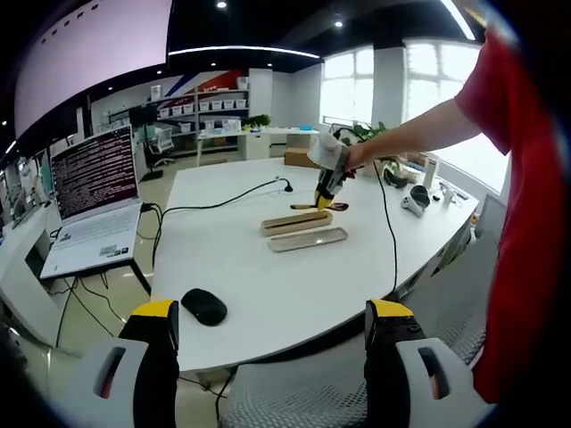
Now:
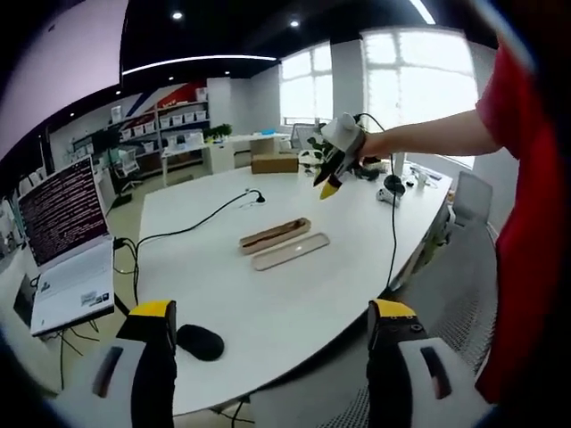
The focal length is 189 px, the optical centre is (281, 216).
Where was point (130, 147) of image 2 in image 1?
[167, 126]
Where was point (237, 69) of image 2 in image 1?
[280, 63]
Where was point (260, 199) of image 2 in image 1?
[288, 188]
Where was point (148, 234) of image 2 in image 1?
[175, 206]
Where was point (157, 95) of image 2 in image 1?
[198, 79]
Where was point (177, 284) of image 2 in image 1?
[194, 253]
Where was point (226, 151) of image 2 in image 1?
[262, 140]
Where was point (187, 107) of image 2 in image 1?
[228, 94]
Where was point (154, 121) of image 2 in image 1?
[194, 104]
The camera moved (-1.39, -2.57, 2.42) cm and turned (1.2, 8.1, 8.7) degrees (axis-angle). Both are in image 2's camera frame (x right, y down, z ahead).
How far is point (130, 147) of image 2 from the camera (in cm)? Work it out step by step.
In image 1: (167, 126)
Lens distortion: too large to triangulate
Estimated depth ≈ 319.6 cm
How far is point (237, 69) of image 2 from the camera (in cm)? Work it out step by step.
In image 1: (280, 63)
Lens distortion: too large to triangulate
Estimated depth ≈ 399.6 cm
